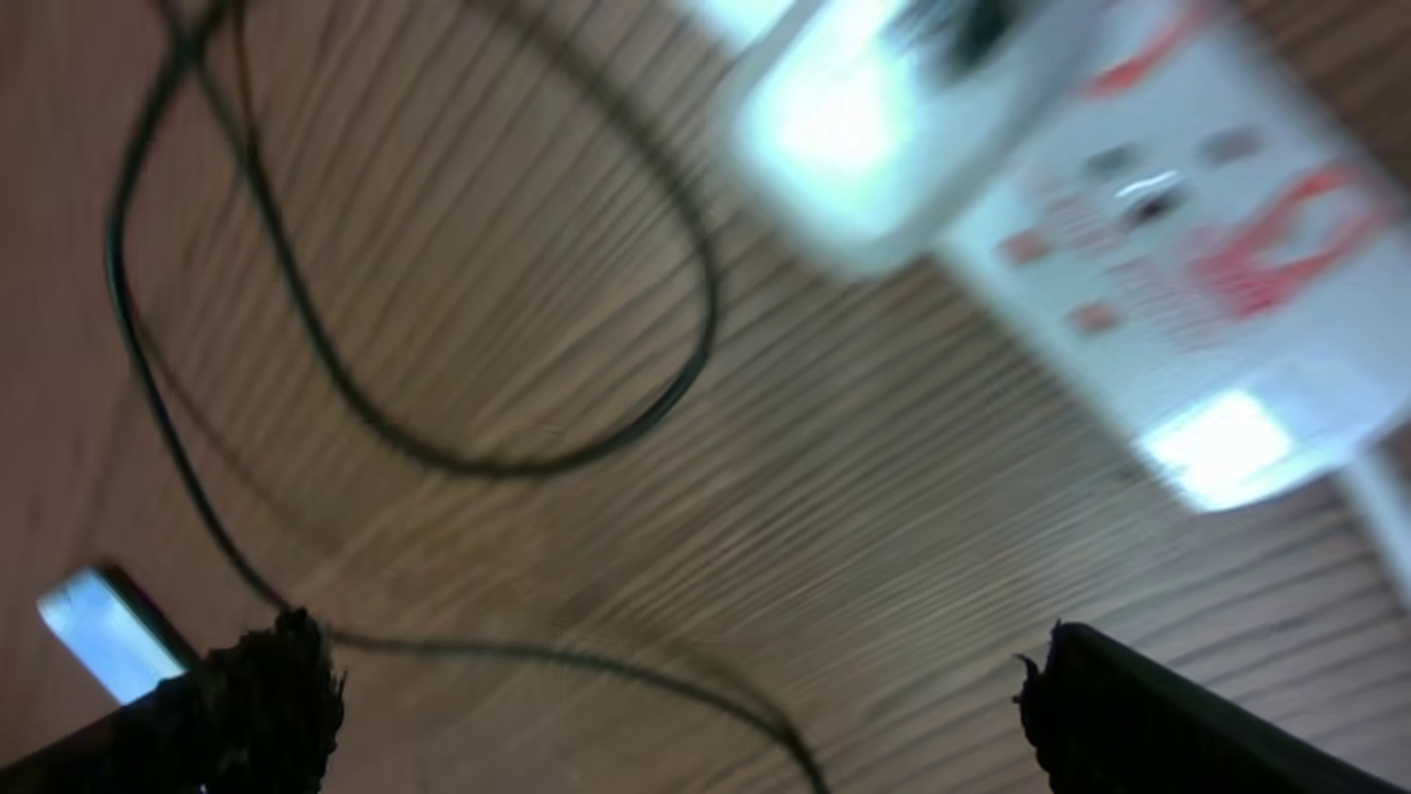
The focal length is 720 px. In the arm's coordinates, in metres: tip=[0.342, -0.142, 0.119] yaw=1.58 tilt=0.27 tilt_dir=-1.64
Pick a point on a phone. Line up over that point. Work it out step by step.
Phone: at (104, 620)
Where the gripper would land: (816, 349)
Gap right in the image ~ -0.345 m
Gap up in the image ~ -0.179 m
Image right, in the arm's axes = (cos(yaw), sin(yaw)) = (cos(1.58), sin(1.58)) = (-0.009, 1.000)
Image up, in the arm's axes = (-sin(yaw), cos(yaw)) = (-1.000, -0.009)
Move = gap right * image right + gap up * image up = -0.345 * (-0.009, 1.000) + (-0.179) * (-1.000, -0.009) = (0.182, -0.343) m
Goal = tip + move = (0.342, -0.142) + (0.182, -0.343) = (0.524, -0.485) m
Length of the move = sqrt(0.182**2 + (-0.343)**2) = 0.388 m
Lined up before the move (within 0.02 m)? 0.388 >= 0.02, so no
